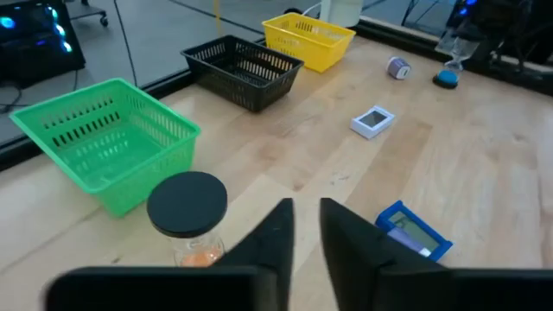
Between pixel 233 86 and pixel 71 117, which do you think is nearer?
pixel 71 117

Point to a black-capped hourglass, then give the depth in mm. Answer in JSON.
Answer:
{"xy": [186, 207], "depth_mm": 161}

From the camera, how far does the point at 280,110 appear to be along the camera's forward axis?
42.1 centimetres

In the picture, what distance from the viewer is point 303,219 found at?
11.03 inches

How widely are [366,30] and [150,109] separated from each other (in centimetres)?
57.8

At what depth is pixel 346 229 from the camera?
7.7cm

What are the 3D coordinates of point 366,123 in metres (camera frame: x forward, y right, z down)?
(0.395, 0.124, -0.049)

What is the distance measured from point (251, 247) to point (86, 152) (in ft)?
1.066

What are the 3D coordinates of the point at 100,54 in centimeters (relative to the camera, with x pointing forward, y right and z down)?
(222.0, -142.7, -83.1)

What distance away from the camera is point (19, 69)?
1811 millimetres

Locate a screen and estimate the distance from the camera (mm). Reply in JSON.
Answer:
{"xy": [414, 232], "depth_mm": 267}

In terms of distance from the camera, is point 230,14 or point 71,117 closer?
point 71,117

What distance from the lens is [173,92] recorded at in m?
0.427

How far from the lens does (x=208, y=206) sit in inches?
6.41

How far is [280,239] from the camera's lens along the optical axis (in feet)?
0.232

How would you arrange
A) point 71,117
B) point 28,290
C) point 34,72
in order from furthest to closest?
point 34,72
point 71,117
point 28,290

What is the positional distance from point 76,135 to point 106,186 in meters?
0.138

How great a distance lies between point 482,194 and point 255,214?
0.888 ft

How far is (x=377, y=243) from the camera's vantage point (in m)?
0.068
